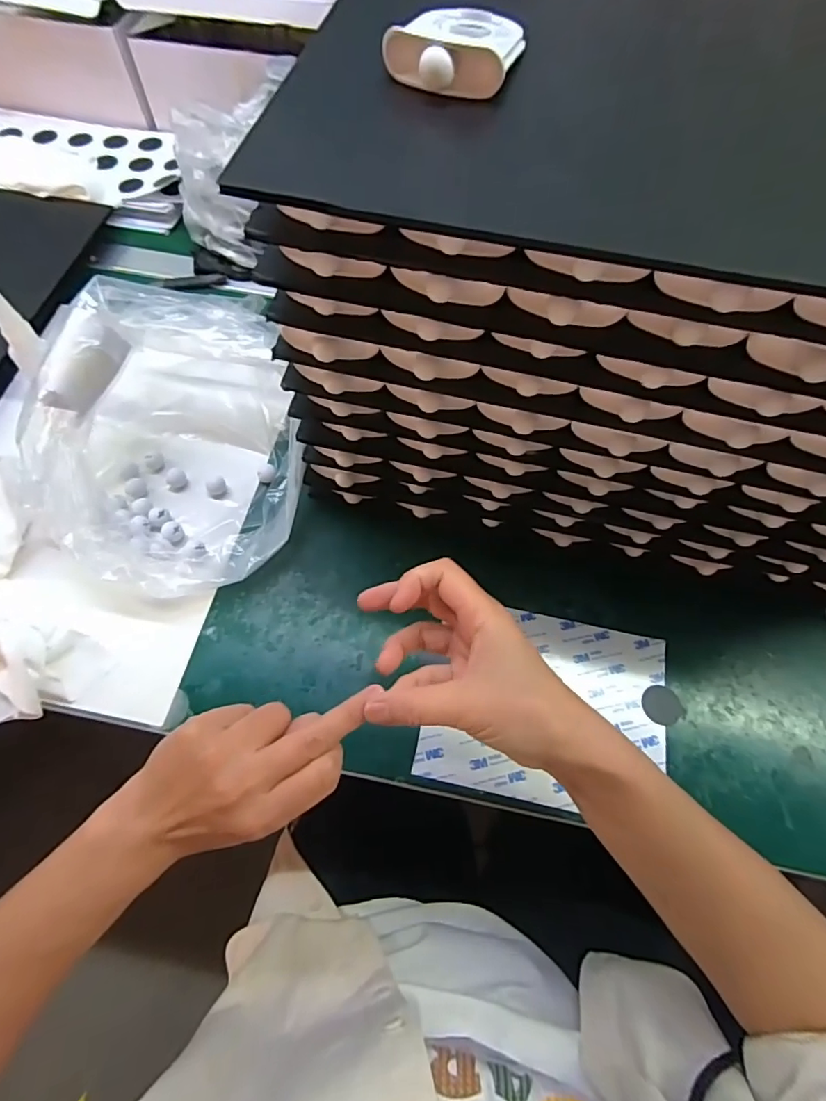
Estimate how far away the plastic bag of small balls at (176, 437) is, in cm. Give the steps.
Edge pixels: (151, 285), (151, 599)
True size: about 24.5 cm
Size in pixels = 599 - 285 = 314 px
Focal length: about 520 px
Distance from the camera = focal length * true size / size in pixels = 520 * 24.5 / 314 = 40.6 cm
